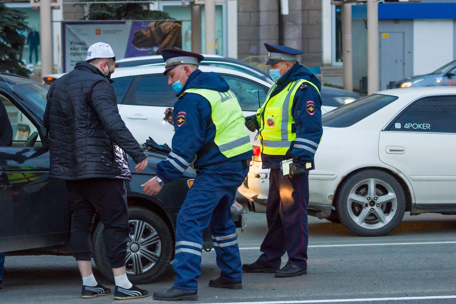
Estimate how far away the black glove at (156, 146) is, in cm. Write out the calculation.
Endpoints: (144, 142), (169, 152)
Real size ≈ 22.2 cm
Size in pixels = sqrt((169 - 144)^2 + (152 - 142)^2) = 27 px
Focal length ≈ 1350 px
Depth = focal length * real size / size in pixels = 1350 * 22.2 / 27 = 1110.0 cm
